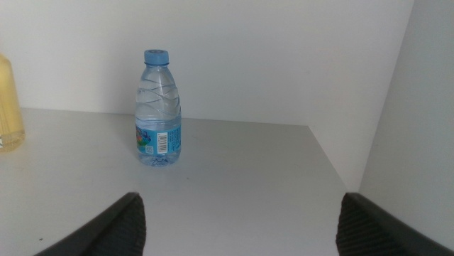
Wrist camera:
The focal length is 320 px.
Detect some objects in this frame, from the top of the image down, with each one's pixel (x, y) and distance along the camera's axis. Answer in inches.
clear plastic water bottle: [158, 109], 18.2 in
yellow bottle: [12, 132], 19.6 in

